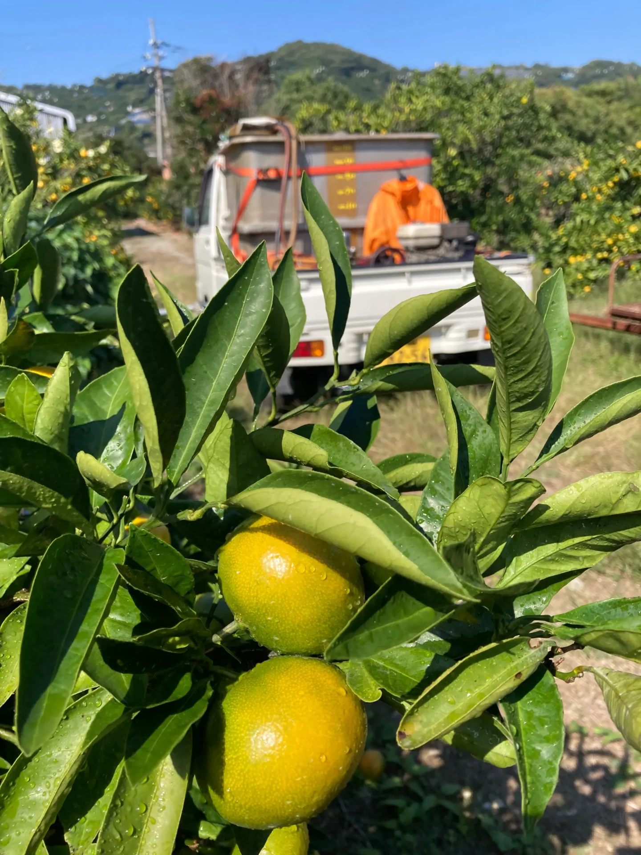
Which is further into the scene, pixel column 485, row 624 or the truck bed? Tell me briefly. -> Looks like the truck bed.
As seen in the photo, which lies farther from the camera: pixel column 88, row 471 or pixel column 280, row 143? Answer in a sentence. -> It's pixel column 280, row 143.
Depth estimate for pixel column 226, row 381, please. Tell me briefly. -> 4.8ft, roughly.
